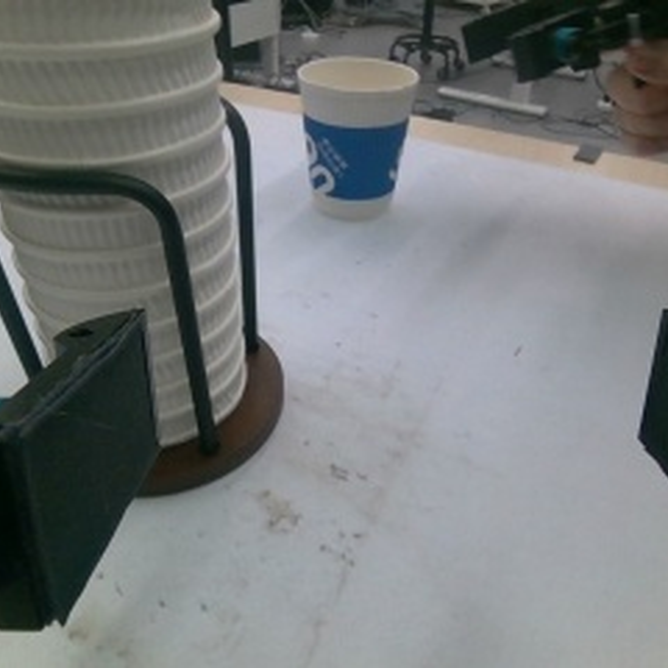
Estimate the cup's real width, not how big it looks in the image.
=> 6.1 centimeters
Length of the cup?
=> 11.0 centimeters
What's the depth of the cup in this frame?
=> 38.2 centimeters
